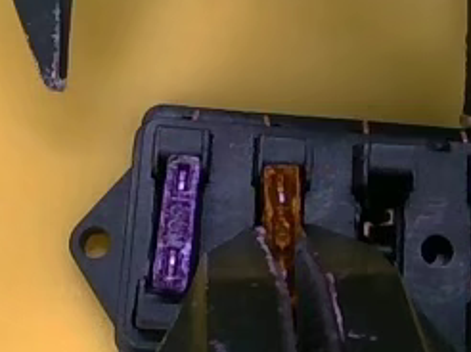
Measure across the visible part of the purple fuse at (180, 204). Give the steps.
Actual size ≈ 2.1 cm
Edges: (168, 295), (187, 155)
Apparent size = sqrt((187 - 168)^2 + (295 - 155)^2) = 141 px
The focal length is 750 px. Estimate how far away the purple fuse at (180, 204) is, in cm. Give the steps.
Distance from the camera = focal length * actual size / apparent size = 750 * 2.1 / 141 = 11.2 cm
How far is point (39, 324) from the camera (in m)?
0.129
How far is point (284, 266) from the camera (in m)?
0.096
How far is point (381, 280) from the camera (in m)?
0.082
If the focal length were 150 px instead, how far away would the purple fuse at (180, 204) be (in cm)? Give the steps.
Distance from the camera = focal length * actual size / apparent size = 150 * 2.1 / 141 = 2.2 cm
